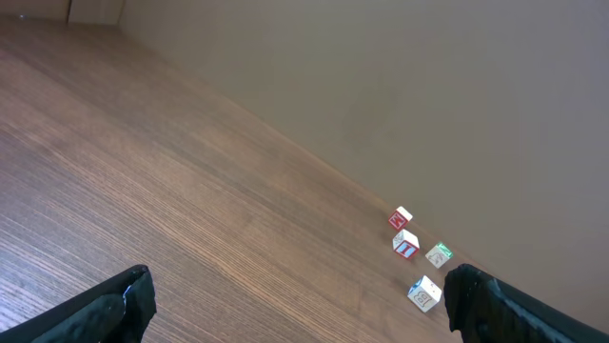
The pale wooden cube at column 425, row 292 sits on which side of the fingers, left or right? right
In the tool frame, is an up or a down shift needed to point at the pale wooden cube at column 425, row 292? down
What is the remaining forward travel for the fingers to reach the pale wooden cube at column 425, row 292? 223 mm
